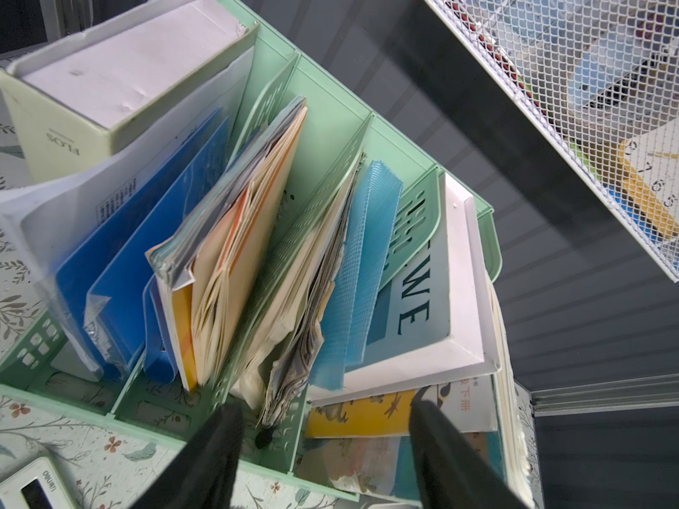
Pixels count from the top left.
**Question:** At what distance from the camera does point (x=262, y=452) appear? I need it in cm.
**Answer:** 33 cm

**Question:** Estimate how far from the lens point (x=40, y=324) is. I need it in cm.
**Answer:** 21 cm

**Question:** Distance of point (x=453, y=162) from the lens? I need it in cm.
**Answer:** 44 cm

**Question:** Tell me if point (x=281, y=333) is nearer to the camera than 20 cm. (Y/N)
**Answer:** Y

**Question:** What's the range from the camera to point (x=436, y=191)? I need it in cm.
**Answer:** 27 cm

